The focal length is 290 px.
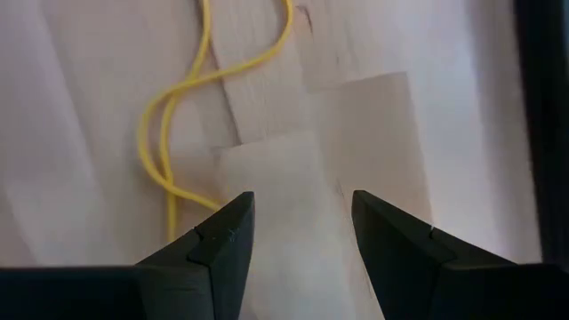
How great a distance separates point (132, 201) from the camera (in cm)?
11.1

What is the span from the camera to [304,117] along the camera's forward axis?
0.12 m

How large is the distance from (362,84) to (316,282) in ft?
0.28

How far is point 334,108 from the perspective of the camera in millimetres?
117

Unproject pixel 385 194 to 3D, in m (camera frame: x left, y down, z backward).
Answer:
(-0.044, 0.016, -0.123)

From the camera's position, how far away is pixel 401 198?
0.12 m

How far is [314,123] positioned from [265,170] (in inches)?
1.07

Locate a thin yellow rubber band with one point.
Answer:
[169, 108]

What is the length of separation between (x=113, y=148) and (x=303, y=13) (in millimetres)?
89

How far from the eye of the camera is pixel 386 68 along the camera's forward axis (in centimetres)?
11.8

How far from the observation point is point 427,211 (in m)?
0.13

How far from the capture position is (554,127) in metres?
0.12

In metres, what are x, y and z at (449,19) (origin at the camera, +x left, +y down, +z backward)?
(-0.069, -0.057, -0.119)

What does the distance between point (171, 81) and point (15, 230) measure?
0.264ft

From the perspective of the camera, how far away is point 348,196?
4.78 inches
